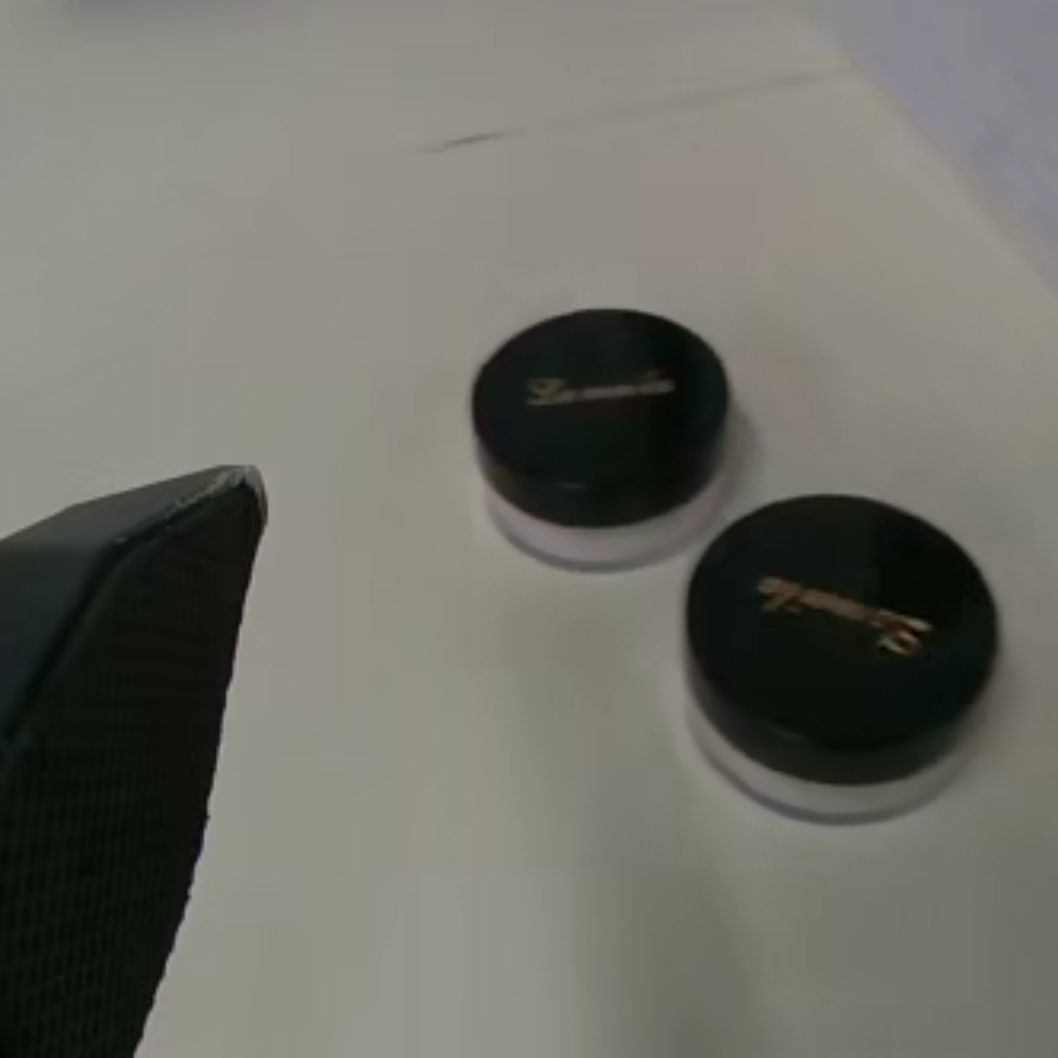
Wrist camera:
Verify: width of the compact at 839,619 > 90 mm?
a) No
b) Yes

a

